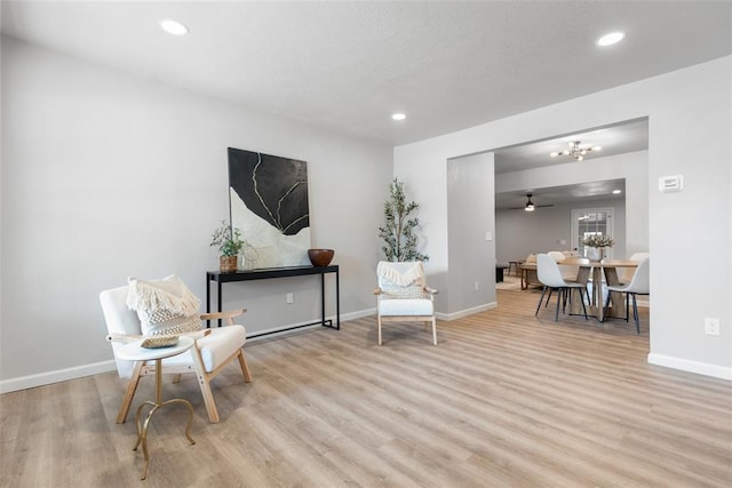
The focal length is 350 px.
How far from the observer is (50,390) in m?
2.53

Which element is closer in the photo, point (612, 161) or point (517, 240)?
point (612, 161)

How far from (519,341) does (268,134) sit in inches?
138

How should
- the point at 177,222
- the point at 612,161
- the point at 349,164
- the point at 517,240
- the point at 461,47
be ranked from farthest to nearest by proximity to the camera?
1. the point at 517,240
2. the point at 612,161
3. the point at 349,164
4. the point at 177,222
5. the point at 461,47

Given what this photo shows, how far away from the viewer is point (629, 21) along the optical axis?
223cm

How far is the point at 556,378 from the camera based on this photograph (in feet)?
8.68

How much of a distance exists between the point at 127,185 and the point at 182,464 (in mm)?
2308

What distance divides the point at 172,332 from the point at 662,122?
411 centimetres

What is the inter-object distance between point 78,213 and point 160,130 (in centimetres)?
96

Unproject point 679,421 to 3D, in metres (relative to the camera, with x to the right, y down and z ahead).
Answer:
(1.80, 1.02, 2.01)

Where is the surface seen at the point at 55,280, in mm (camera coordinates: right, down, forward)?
(-2353, 277, 2652)

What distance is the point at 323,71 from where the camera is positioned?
2893mm

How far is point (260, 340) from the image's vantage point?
3.78 meters

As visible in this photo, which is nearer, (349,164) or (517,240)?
(349,164)

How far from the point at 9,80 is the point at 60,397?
2256 millimetres

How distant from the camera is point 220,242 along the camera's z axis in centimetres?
348

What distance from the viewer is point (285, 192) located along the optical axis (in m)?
3.97

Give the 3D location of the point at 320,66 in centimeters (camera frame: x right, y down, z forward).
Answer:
(-36, -143, 281)

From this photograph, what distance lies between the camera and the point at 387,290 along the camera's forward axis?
4.07 metres

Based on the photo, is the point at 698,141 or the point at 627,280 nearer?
the point at 698,141

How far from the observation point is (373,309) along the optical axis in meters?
4.99

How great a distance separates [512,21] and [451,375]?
2.53 meters

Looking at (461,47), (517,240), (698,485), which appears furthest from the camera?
(517,240)
